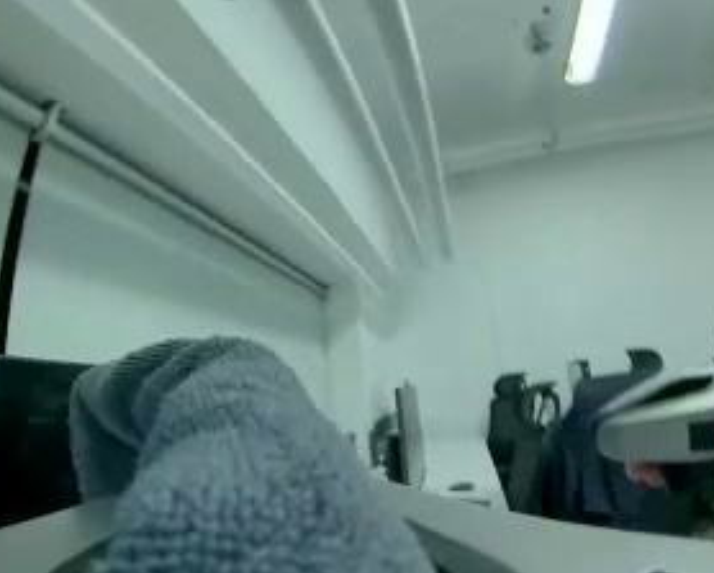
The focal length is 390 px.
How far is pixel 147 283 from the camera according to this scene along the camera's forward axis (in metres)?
0.90

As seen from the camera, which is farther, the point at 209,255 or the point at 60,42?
the point at 209,255

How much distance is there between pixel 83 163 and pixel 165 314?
45.0cm

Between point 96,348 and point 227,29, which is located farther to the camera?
point 227,29

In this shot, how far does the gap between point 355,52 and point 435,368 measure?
220.3 cm

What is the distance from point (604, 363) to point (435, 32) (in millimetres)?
2395

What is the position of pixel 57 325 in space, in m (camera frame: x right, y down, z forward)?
(-0.587, 0.082, 0.621)

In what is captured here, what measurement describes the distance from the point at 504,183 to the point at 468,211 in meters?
0.38

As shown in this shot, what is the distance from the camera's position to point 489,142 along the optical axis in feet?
9.70

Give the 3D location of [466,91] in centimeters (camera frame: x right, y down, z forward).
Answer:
(83.9, -140.0, 270.9)

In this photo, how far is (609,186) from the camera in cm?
288.3

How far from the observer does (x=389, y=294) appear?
10.254ft

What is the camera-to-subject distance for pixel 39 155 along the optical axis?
0.61 metres

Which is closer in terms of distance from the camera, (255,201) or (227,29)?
(227,29)

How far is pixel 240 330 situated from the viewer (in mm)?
1321

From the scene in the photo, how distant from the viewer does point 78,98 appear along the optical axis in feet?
2.03

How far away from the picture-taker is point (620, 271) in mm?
2703
